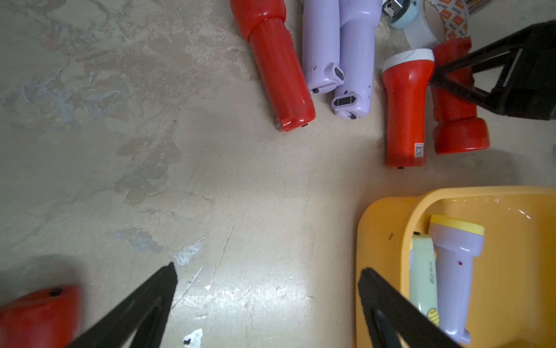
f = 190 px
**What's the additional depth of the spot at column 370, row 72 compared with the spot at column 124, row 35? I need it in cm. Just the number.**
2.6

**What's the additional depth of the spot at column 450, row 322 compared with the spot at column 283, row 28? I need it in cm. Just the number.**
3.0

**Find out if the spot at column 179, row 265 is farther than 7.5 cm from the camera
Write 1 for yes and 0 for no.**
1

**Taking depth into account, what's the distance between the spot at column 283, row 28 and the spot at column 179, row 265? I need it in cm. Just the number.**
21.4

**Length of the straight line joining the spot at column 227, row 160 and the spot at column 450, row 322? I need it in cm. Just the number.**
27.8

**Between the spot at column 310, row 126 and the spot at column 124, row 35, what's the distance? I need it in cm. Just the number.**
18.6

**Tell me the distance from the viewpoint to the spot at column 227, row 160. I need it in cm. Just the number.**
18.5

